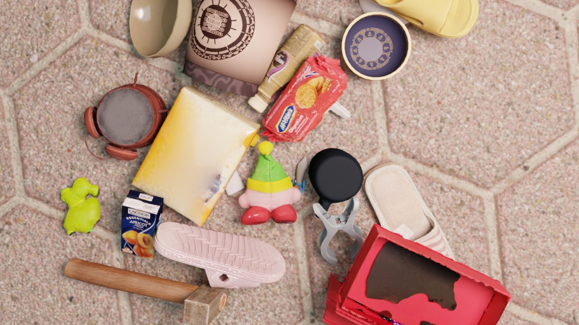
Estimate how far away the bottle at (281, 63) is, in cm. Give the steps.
Endpoints: (315, 31), (247, 103)
Real size ≈ 17.0 cm
Size in pixels = sqrt((315 - 247)^2 + (103 - 31)^2) = 99 px
Focal length ≈ 540 px
Distance = focal length * real size / size in pixels = 540 * 17.0 / 99 = 92.7 cm
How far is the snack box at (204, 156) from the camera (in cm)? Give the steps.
Endpoints: (223, 104), (166, 205)
Real size ≈ 19.8 cm
Size in pixels = sqrt((223 - 166)^2 + (205 - 104)^2) = 116 px
Distance = focal length * real size / size in pixels = 540 * 19.8 / 116 = 92.2 cm
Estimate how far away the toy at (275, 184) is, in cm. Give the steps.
Endpoints: (263, 141), (263, 223)
Real size ≈ 14.2 cm
Size in pixels = 223 - 141 = 82 px
Distance = focal length * real size / size in pixels = 540 * 14.2 / 82 = 93.5 cm
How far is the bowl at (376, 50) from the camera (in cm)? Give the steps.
Endpoints: (341, 45), (411, 45)
Real size ≈ 11.8 cm
Size in pixels = 411 - 341 = 70 px
Distance = focal length * real size / size in pixels = 540 * 11.8 / 70 = 91.0 cm
